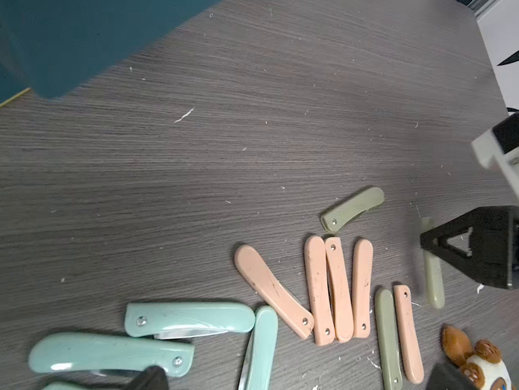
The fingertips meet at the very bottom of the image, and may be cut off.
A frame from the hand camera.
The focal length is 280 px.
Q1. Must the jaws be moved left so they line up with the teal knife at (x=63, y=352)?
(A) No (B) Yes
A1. B

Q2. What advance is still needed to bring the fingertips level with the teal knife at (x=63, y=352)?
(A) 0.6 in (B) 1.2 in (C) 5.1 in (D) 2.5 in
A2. D

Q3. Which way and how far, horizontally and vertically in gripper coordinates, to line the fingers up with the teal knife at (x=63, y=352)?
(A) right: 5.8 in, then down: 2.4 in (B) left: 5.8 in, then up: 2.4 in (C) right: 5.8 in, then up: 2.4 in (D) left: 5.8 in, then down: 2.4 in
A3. D

